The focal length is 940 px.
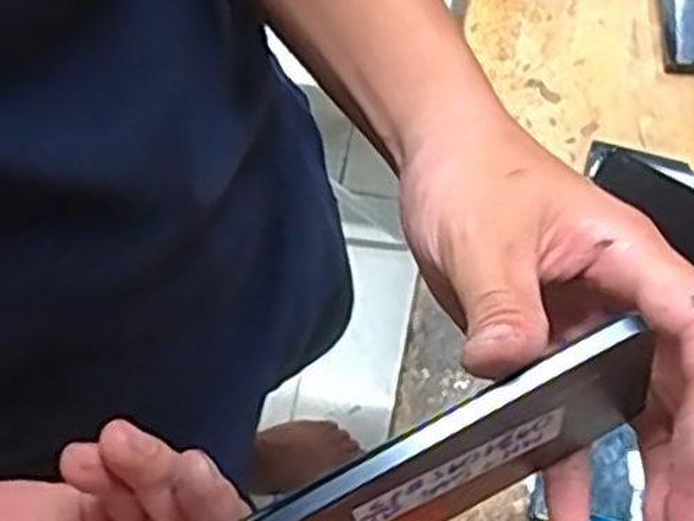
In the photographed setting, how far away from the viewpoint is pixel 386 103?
1.135 ft

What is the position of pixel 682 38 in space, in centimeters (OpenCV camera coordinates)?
(28.1, -18.7, 78.1)

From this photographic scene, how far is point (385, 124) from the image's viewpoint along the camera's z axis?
349 mm

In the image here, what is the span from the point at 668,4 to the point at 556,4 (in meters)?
0.09

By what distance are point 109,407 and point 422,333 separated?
30.5 cm

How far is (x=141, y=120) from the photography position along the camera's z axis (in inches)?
13.41

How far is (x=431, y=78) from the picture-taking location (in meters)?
0.33

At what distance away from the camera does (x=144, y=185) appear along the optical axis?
351 mm

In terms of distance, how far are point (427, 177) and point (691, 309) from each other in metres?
0.10

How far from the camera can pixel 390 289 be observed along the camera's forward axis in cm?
139.7

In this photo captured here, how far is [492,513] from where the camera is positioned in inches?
25.90

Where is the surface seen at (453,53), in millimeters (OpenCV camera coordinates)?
(39, -74, 343)

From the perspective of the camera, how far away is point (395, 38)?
351mm

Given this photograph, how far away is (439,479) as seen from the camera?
27.3cm

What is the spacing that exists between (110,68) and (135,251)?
0.08 meters

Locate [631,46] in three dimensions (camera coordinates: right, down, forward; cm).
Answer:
(24.0, -18.0, 78.5)

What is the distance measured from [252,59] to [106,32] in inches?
7.75

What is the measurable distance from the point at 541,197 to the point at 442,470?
89 mm
